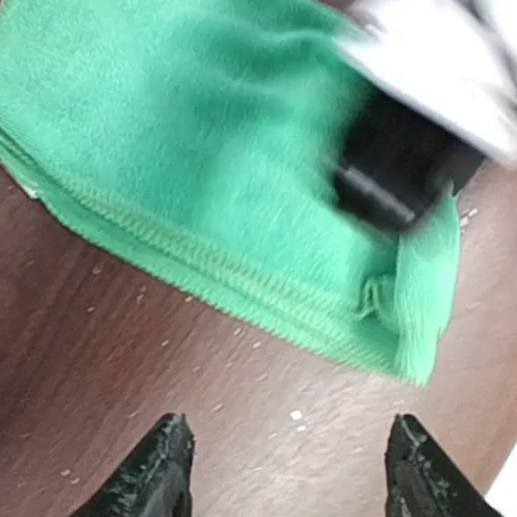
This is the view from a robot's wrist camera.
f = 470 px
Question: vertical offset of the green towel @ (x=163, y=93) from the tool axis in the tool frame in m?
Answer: up: 0.044

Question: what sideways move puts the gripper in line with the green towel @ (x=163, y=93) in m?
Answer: left: 0.057

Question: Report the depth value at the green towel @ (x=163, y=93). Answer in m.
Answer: 0.206

